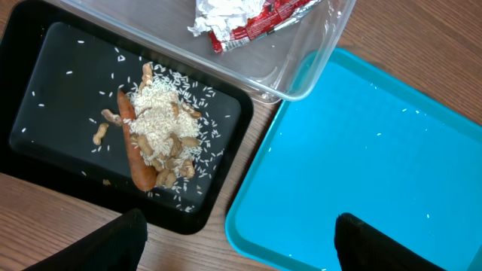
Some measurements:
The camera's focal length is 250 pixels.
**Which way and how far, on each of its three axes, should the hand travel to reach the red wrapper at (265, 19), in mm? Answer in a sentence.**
That's 28 mm to the right, 70 mm up and 243 mm forward.

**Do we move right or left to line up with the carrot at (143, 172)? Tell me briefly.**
Left, no doubt.

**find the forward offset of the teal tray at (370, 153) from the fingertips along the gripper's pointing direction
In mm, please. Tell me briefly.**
Roughly 231 mm ahead of the tips.

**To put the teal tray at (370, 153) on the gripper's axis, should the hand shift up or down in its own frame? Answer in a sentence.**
In the gripper frame, pointing straight at the teal tray at (370, 153) requires the gripper to move down.

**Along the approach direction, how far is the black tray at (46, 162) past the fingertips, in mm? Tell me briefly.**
185 mm or so.

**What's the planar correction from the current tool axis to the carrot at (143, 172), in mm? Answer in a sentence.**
To center the carrot at (143, 172) on the tool axis, the gripper moves 117 mm to the left and 95 mm down.

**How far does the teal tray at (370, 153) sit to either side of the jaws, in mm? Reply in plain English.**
184 mm to the right to line up with the teal tray at (370, 153).

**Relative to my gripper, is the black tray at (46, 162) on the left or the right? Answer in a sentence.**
That's left.

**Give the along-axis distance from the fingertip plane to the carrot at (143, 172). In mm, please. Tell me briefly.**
Around 171 mm to go.

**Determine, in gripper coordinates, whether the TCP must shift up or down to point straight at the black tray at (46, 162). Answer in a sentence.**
In gripper coordinates, pointing straight at the black tray at (46, 162) requires the gripper to move down.

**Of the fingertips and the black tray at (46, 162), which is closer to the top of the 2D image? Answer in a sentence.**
The black tray at (46, 162) is closer to the top edge than the fingertips.

